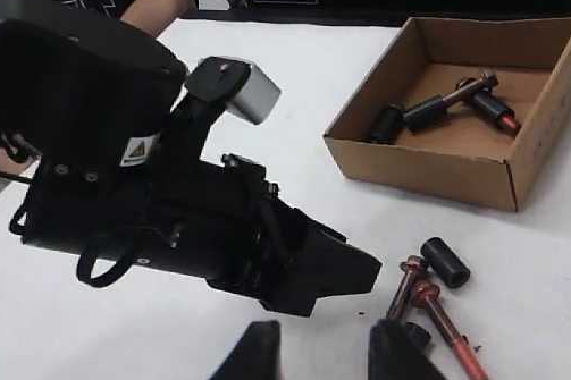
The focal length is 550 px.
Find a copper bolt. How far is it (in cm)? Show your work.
Location: (425, 293)
Opposite edges: (416, 282), (489, 379)
Span in the image = sqrt((489 - 416)**2 + (379 - 282)**2) = 121 px
True span ~ 7.4 cm
Depth = focal length * true span / span in the image = 550 * 7.4 / 121 = 33.6 cm
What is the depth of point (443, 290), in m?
0.370
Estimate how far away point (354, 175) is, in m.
0.460
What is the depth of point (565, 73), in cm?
39.7
